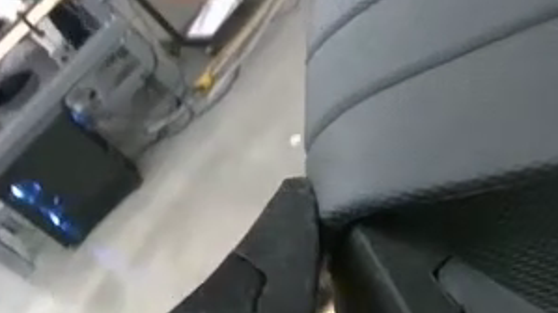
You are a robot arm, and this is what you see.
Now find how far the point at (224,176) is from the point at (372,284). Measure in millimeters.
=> They're about 2306 millimeters apart.
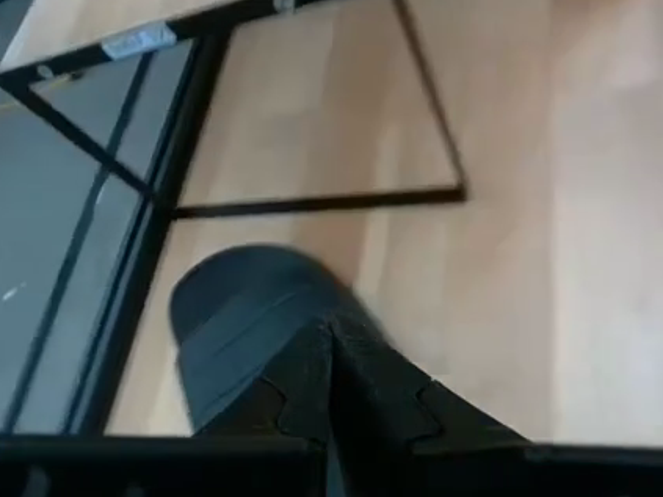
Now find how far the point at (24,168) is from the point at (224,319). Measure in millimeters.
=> They're about 2337 millimeters apart.
